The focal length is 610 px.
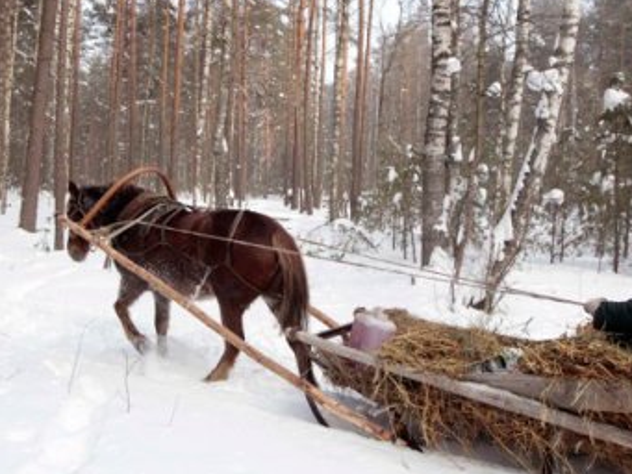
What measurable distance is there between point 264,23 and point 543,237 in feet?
48.2

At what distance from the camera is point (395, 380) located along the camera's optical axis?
365cm

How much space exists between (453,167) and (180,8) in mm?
9429

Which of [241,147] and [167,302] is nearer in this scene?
[167,302]

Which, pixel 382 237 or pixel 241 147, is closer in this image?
pixel 382 237

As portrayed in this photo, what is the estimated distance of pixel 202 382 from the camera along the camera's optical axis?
4.97 metres

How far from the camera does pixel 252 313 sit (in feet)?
25.8

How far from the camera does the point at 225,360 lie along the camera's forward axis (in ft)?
16.5

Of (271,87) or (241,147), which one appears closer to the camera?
(241,147)

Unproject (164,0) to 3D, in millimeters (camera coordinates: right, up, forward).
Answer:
(-5084, 7935, 20737)

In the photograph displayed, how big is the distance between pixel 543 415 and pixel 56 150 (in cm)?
1271

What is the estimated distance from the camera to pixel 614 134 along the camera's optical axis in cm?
1291

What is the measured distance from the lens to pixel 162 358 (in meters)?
5.67

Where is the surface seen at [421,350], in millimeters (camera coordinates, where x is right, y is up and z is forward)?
(638, -686, 3671)

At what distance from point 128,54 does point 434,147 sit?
48.0 ft

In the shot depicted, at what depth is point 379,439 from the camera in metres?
3.78

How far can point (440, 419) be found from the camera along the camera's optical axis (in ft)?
11.6

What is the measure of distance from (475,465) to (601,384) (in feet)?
3.08

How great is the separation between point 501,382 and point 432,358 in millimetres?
493

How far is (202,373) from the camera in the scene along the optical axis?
5374mm

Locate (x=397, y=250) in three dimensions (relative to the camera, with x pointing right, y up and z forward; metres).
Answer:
(1.86, -0.32, 13.86)

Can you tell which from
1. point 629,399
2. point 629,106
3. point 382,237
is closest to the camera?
point 629,399

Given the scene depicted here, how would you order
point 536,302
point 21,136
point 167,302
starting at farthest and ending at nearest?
point 21,136
point 536,302
point 167,302
